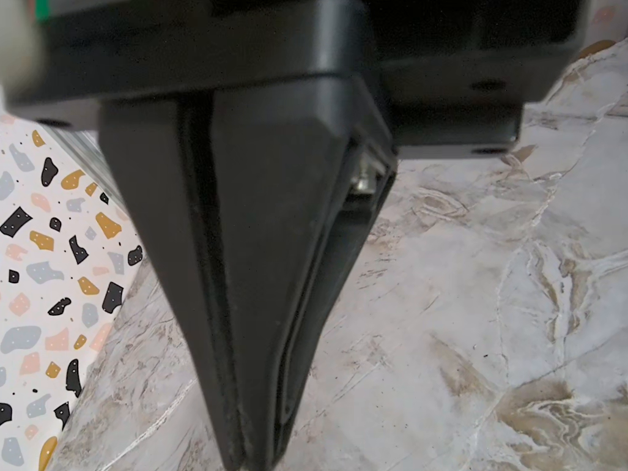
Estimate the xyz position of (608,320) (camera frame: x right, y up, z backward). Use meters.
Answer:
(0.190, -0.056, -0.307)

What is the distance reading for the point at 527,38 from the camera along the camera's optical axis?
71 mm

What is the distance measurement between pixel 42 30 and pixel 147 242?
40mm

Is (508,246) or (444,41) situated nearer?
(444,41)

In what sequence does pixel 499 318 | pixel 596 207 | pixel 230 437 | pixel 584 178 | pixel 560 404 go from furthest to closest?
pixel 584 178 → pixel 596 207 → pixel 499 318 → pixel 560 404 → pixel 230 437

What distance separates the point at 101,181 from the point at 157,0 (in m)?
0.754

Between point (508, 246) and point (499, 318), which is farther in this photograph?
point (508, 246)

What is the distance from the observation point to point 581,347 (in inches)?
11.86

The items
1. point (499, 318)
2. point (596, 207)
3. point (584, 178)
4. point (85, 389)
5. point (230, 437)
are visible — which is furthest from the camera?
point (85, 389)

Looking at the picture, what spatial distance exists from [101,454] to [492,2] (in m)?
0.534

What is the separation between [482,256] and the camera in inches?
15.18

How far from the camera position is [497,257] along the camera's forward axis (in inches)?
14.89

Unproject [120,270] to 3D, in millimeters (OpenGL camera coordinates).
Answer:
(-361, -59, -710)

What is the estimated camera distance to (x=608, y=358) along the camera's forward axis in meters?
0.290

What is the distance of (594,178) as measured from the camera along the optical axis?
39.0cm

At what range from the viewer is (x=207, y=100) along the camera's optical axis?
0.225 feet

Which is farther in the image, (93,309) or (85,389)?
(93,309)

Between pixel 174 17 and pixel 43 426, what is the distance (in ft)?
2.127

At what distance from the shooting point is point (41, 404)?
0.517 m

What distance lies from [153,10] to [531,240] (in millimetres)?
370

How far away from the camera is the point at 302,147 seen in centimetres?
6.0

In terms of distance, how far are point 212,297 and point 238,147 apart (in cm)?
2.8

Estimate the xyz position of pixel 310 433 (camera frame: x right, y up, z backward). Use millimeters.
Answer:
(-3, -158, -337)
